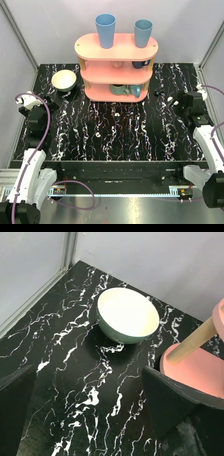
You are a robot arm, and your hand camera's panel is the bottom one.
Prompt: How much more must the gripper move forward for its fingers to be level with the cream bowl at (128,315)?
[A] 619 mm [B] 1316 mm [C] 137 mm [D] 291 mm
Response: [D] 291 mm

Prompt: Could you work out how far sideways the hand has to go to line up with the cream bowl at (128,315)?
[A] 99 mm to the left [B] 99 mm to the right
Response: [B] 99 mm to the right

